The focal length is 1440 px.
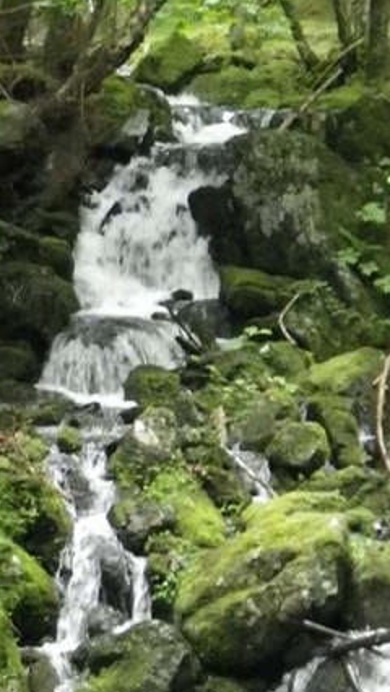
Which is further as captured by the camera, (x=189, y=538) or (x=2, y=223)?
(x=2, y=223)

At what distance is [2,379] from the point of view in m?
15.1

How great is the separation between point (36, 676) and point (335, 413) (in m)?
4.78

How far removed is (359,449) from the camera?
46.3 feet

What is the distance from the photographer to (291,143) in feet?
59.2

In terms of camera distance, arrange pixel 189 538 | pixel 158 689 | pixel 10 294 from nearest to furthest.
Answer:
pixel 158 689 → pixel 189 538 → pixel 10 294

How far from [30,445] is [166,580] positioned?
82.9 inches

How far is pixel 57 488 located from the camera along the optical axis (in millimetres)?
12928

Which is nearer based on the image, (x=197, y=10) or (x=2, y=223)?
(x=197, y=10)

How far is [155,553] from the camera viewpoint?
12079 mm

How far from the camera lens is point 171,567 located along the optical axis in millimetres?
11857

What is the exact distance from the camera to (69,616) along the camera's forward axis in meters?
11.8

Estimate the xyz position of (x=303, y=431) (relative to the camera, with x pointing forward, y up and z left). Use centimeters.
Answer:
(1395, -83, -105)

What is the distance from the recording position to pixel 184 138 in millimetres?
20041

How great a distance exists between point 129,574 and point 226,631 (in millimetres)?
1684

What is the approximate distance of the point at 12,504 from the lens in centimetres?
1231

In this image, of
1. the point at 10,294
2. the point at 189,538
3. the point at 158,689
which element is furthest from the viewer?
the point at 10,294

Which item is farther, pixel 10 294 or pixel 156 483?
pixel 10 294

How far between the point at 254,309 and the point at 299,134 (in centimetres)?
281

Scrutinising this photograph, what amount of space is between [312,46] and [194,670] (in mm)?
16661

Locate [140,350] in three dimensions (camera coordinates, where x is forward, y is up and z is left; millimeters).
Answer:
(15891, -49, 600)

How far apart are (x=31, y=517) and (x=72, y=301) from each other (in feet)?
14.4

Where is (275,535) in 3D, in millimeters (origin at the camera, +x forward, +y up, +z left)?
(11336, -1497, -635)
